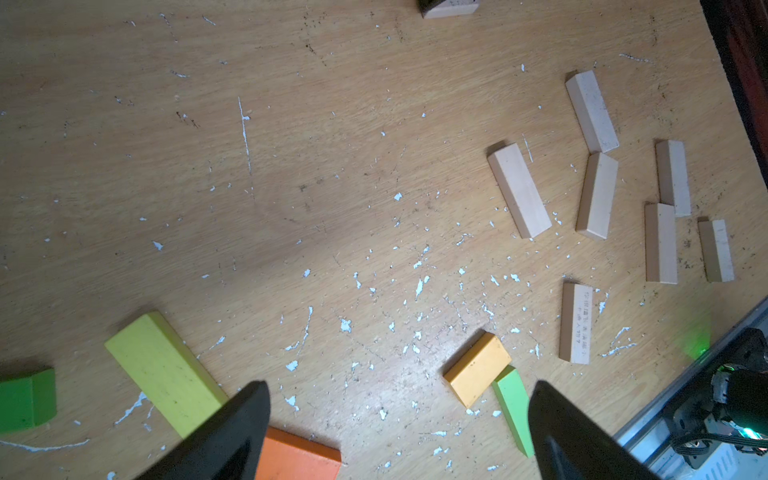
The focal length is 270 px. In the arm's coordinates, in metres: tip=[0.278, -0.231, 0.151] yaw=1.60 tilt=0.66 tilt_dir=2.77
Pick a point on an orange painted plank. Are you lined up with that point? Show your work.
Orange painted plank: at (294, 459)
Going straight down, the gripper lands at: (345, 328)
Offset right in the picture ≈ -0.037 m
Offset up in the picture ≈ -0.084 m
Picture right, in the arm's axes = (cos(yaw), sin(yaw)) = (cos(1.60), sin(1.60)) = (-0.029, 1.000)
Picture up, in the arm's axes = (-sin(yaw), cos(yaw)) = (-1.000, -0.029)
Move = offset right * picture right + offset up * picture up = -0.037 * (-0.029, 1.000) + (-0.084) * (-1.000, -0.029) = (0.085, -0.035) m
New position = tip + move = (0.278, -0.231) + (0.085, -0.035) = (0.363, -0.266) m
Distance to move = sqrt(0.085^2 + (-0.035)^2) = 0.092 m
Lined up (within 0.02 m)? 0.092 >= 0.02, so no
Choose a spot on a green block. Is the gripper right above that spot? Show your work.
Green block: at (508, 384)
Going straight down, the gripper lands at: (345, 328)
Offset right in the picture ≈ 0.150 m
Offset up in the picture ≈ -0.052 m
Picture right, in the arm's axes = (cos(yaw), sin(yaw)) = (cos(1.60), sin(1.60)) = (-0.029, 1.000)
Picture up, in the arm's axes = (-sin(yaw), cos(yaw)) = (-1.000, -0.029)
Move = offset right * picture right + offset up * picture up = 0.150 * (-0.029, 1.000) + (-0.052) * (-1.000, -0.029) = (0.048, 0.152) m
New position = tip + move = (0.278, -0.231) + (0.048, 0.152) = (0.326, -0.079) m
Distance to move = sqrt(0.048^2 + 0.152^2) = 0.159 m
Lined up (within 0.02 m)? 0.159 >= 0.02, so no
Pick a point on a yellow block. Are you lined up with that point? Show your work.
Yellow block: at (148, 349)
Going straight down, the gripper lands at: (345, 328)
Offset right in the picture ≈ -0.134 m
Offset up in the picture ≈ -0.004 m
Picture right, in the arm's axes = (cos(yaw), sin(yaw)) = (cos(1.60), sin(1.60)) = (-0.029, 1.000)
Picture up, in the arm's axes = (-sin(yaw), cos(yaw)) = (-1.000, -0.029)
Move = offset right * picture right + offset up * picture up = -0.134 * (-0.029, 1.000) + (-0.004) * (-1.000, -0.029) = (0.008, -0.134) m
New position = tip + move = (0.278, -0.231) + (0.008, -0.134) = (0.286, -0.365) m
Distance to move = sqrt(0.008^2 + (-0.134)^2) = 0.134 m
Lined up (within 0.02 m)? 0.134 >= 0.02, so no
